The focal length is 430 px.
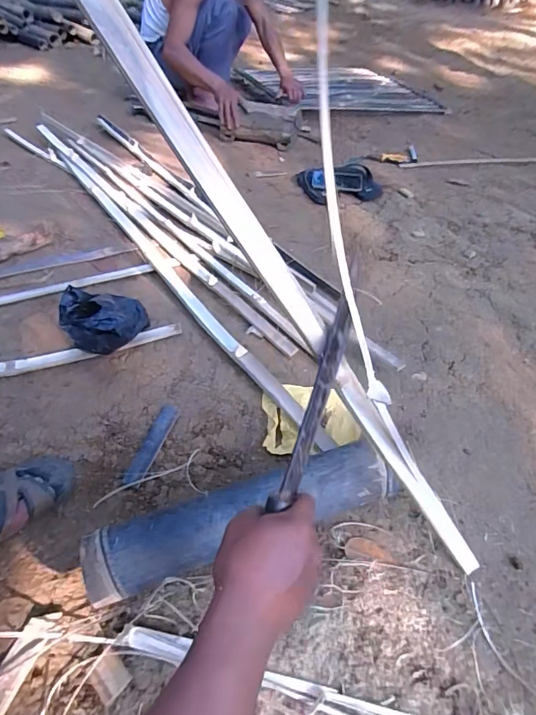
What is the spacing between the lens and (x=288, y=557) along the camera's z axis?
35.6 centimetres

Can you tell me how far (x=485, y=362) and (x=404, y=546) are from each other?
0.464 m

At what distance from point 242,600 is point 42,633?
394mm

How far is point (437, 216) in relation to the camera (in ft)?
4.625

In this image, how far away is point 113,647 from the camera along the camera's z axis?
1.811 feet

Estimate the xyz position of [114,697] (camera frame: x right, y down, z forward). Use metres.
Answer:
(-0.185, 0.410, 0.524)

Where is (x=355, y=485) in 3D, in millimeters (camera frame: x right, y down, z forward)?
(128, 186, 634)

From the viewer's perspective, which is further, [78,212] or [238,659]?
[78,212]

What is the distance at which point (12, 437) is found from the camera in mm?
795

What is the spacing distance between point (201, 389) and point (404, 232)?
819 mm

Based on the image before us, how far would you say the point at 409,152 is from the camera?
1757 mm

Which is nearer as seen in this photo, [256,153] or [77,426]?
[77,426]

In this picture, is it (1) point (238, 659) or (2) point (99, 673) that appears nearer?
(1) point (238, 659)

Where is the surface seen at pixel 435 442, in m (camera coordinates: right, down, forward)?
(0.298, 0.152, 0.776)

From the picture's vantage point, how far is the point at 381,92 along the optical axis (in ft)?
7.214

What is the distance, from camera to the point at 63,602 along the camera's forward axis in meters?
0.604

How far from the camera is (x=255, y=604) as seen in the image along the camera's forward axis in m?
0.331

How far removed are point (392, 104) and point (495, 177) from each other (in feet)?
2.545

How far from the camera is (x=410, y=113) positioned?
2.130m

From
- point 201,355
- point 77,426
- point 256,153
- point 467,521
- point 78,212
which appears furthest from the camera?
point 256,153

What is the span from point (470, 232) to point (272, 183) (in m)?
0.691

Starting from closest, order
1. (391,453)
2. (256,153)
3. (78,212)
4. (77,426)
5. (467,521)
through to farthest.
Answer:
(391,453) → (467,521) → (77,426) → (78,212) → (256,153)

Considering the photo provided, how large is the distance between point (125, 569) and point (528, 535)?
593 mm
